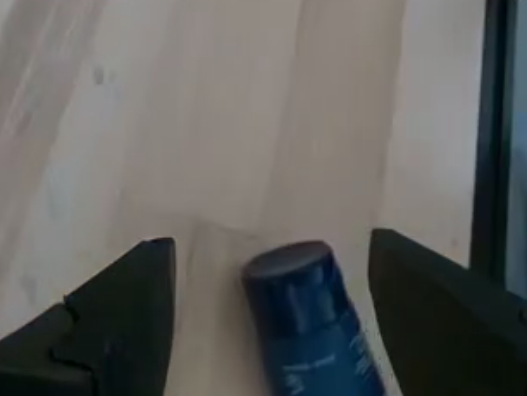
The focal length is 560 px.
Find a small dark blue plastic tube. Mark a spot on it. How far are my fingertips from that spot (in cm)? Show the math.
Where the fingertips would meet: pixel (269, 249), depth ~ 11.0 cm
Small dark blue plastic tube: pixel (312, 350), depth ~ 15.3 cm
Forward = object depth - fingertip depth = 15.3 - 11.0 = 4.3 cm
Right of the fingertips ~ 1.6 cm
Down from the fingertips ~ 3.5 cm
Total distance = sqrt(forward**2 + right**2 + down**2) = sqrt(4.3**2 + 1.6**2 + 3.5**2) = 5.8 cm
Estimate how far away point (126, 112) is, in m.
0.17
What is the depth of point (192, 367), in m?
0.16
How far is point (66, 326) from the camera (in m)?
0.07
